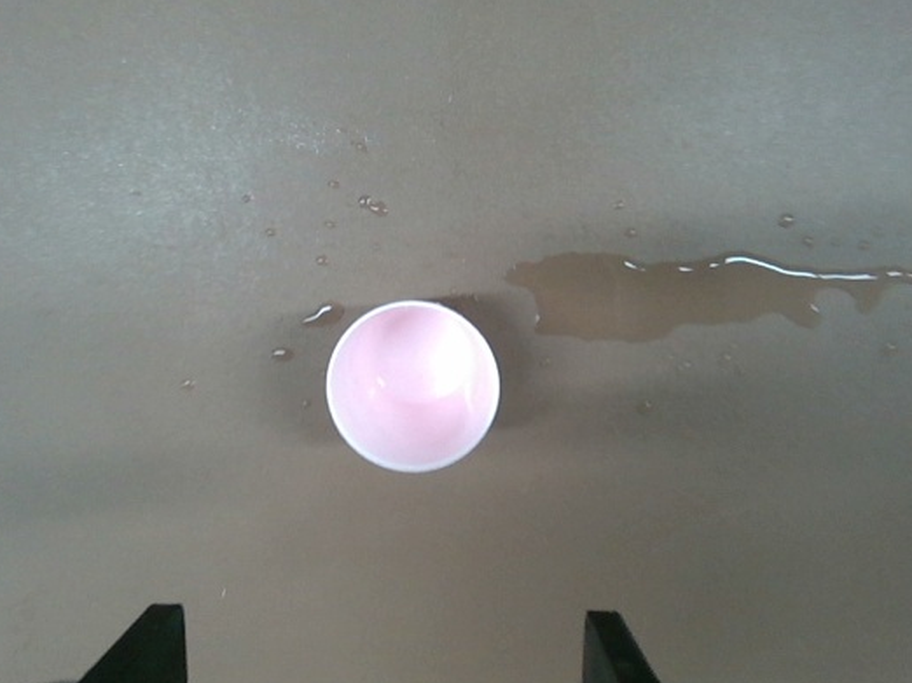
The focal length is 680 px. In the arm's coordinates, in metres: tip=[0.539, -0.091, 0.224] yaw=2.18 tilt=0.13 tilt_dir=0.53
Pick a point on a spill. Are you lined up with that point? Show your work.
Spill: at (591, 296)
Where the gripper would land: (414, 412)
Gap right in the picture ~ 0.099 m
Gap up in the picture ~ 0.065 m
Picture right, in the arm's axes = (cos(yaw), sin(yaw)) = (cos(2.18), sin(2.18)) = (-0.572, 0.820)
Picture up, in the arm's axes = (-sin(yaw), cos(yaw)) = (-0.820, -0.572)
Move = gap right * picture right + gap up * picture up = 0.099 * (-0.572, 0.820) + 0.065 * (-0.820, -0.572) = (-0.110, 0.044) m
New position = tip + move = (0.539, -0.091) + (-0.110, 0.044) = (0.429, -0.047) m
Distance to move = sqrt((-0.110)**2 + 0.044**2) = 0.118 m
Lined up (within 0.02 m)? 0.118 >= 0.02, so no
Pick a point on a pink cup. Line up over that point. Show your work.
Pink cup: at (413, 379)
Where the gripper would land: (414, 412)
Gap right in the picture ~ -0.001 m
Gap up in the picture ~ 0.020 m
Picture right, in the arm's axes = (cos(yaw), sin(yaw)) = (cos(2.18), sin(2.18)) = (-0.572, 0.820)
Picture up, in the arm's axes = (-sin(yaw), cos(yaw)) = (-0.820, -0.572)
Move = gap right * picture right + gap up * picture up = -0.001 * (-0.572, 0.820) + 0.020 * (-0.820, -0.572) = (-0.016, -0.012) m
New position = tip + move = (0.539, -0.091) + (-0.016, -0.012) = (0.523, -0.103) m
Distance to move = sqrt((-0.016)**2 + (-0.012)**2) = 0.02000 m
Lined up to begin with (within 0.02 m)? 0.02000 >= 0.02, so no
